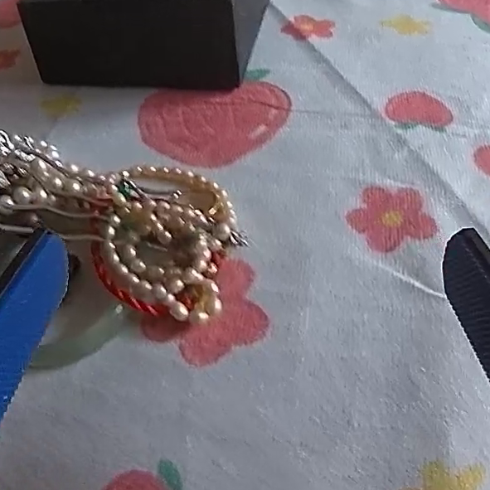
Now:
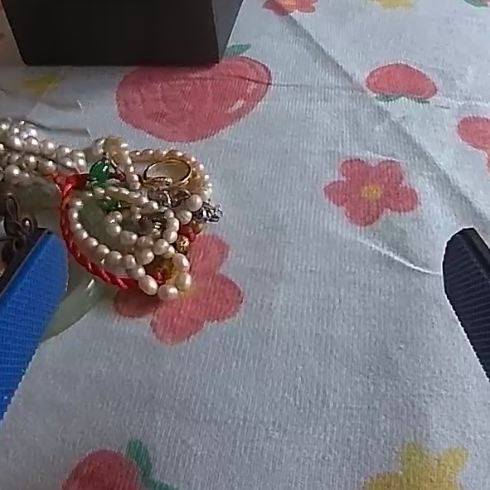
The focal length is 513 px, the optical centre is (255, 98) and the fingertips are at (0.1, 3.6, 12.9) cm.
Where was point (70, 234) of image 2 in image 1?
[99, 260]
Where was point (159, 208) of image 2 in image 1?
[186, 235]
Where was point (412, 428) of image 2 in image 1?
[434, 447]
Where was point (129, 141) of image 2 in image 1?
[152, 166]
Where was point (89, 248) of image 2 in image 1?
[119, 275]
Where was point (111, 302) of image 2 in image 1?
[139, 326]
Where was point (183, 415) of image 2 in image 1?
[213, 436]
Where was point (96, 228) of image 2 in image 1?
[125, 255]
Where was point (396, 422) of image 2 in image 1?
[418, 441]
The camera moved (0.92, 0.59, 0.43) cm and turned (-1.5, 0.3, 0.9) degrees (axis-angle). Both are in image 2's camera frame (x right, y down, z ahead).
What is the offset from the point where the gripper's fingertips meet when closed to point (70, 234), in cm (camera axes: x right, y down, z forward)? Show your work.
In image 1: (99, 260)
Lens distortion: too large to triangulate
Depth by eye ≈ 16.8 cm
Right of the camera ≈ -6.5 cm
Down from the camera ≈ 4.8 cm
From the fingertips = (right, down, depth) - fingertips = (-6.5, 4.8, 16.8) - (0.1, 3.6, 12.9) = (-6.6, 1.2, 3.9) cm
Between the fingers? no
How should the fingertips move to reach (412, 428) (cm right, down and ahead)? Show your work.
In image 1: (434, 447)
Lens distortion: too large to triangulate
Depth by eye ≈ 11.8 cm
Right of the camera ≈ 4.5 cm
Down from the camera ≈ 9.3 cm
From the fingertips = (right, down, depth) - fingertips = (4.5, 9.3, 11.8) - (0.1, 3.6, 12.9) = (4.4, 5.7, -1.1) cm
Between the fingers? no
